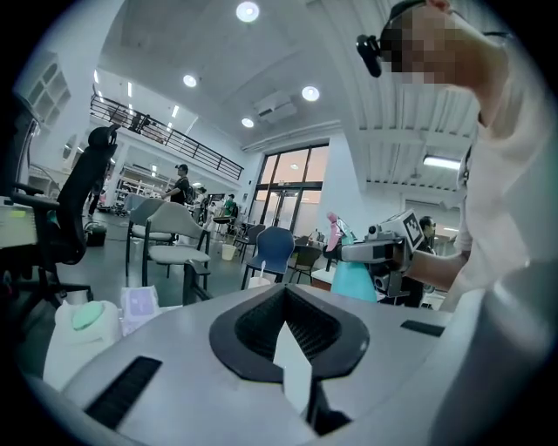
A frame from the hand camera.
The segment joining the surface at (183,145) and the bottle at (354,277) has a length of 6.7 m.
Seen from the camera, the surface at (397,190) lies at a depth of 2.7 m.
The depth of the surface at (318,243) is 3.2 m.
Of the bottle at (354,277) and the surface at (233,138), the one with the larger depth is the surface at (233,138).
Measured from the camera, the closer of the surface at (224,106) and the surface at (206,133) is the surface at (224,106).
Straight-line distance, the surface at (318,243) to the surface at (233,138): 6.4 m.
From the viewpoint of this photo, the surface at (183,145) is 4.3 m away.
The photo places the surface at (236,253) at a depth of 3.0 m.
